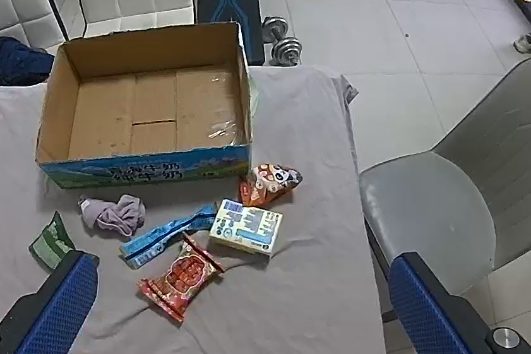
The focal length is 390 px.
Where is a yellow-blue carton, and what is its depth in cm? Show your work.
Position in the image: (246, 226)
Opposite edges: (213, 219), (276, 236)
Size in the image = √((276 − 213)² + (236 − 219)²) = 65 px
Physical size ≈ 9.6 cm
Distance = focal length × physical size ÷ size in the image = 390 × 9.6 ÷ 65 = 57.6 cm
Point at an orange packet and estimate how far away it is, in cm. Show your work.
Position in the image: (268, 183)
Opposite edges: (239, 198), (291, 169)
Size in the image = √((291 − 239)² + (198 − 169)²) = 60 px
Physical size ≈ 9.7 cm
Distance = focal length × physical size ÷ size in the image = 390 × 9.7 ÷ 60 = 63.0 cm
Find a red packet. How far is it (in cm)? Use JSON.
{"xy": [182, 278], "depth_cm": 53.4}
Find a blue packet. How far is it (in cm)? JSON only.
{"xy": [169, 231], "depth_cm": 57.4}
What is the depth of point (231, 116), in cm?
68.0
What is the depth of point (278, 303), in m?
0.531
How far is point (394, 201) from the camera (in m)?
0.948
